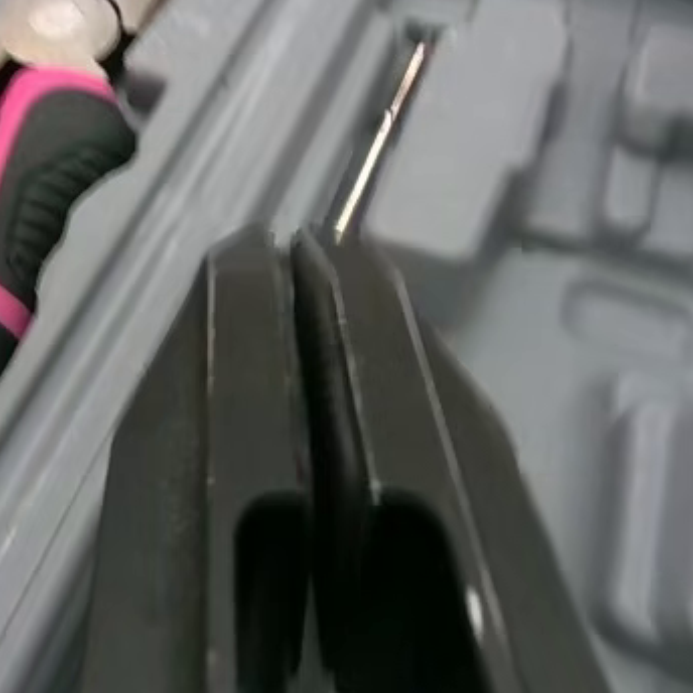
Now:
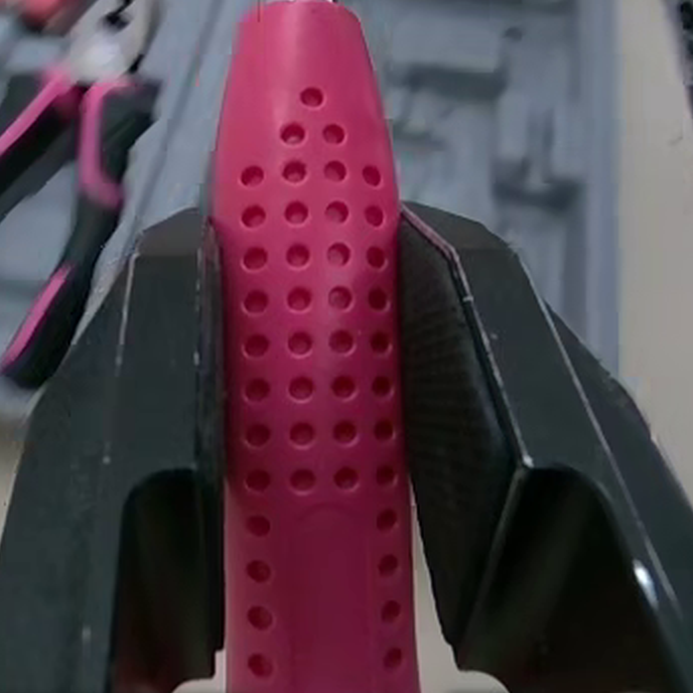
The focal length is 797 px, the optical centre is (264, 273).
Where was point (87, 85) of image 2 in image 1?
[20, 68]
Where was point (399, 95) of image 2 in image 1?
[642, 173]
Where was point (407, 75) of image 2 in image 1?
[663, 134]
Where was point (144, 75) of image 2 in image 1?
[132, 69]
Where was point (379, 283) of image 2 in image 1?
moved
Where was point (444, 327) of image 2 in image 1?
on the gripper
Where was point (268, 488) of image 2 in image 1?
moved
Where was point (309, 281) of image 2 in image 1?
moved
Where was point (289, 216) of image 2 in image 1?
moved
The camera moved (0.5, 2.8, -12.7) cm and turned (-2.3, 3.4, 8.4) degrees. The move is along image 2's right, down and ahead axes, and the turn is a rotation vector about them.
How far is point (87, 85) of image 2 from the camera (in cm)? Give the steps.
Match in image 1: (20, 68)
Lens distortion: small
With the camera's turn undone = (20, 68) rotated by (2.3, -3.4, -8.4) degrees = (-66, 72)
Shift in x = -66 − 87 = -153 px
Pixels from centre = -66 − 264 = -330 px
Depth = (focal length × move right − pixels from centre × move ahead) ÷ shift = (797 × 0.5 − (-330) × (-12.7)) ÷ (-153) = (398.5 − 4191) ÷ (-153) = -3792.5 ÷ (-153) = 24.8 cm
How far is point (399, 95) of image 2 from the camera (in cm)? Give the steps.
Match in image 1: (642, 173)
Lens distortion: small
With the camera's turn undone = (642, 173) rotated by (2.3, -3.4, -8.4) degrees = (568, 93)
Shift in x = 568 − 399 = 169 px
Pixels from centre = 568 − 264 = 304 px
Depth = (focal length × move right − pixels from centre × move ahead) ÷ shift = (797 × 0.5 − 304 × (-12.7)) ÷ 169 = (398.5 − (-3860.8)) ÷ 169 = 4259.3 ÷ 169 = 25.2 cm
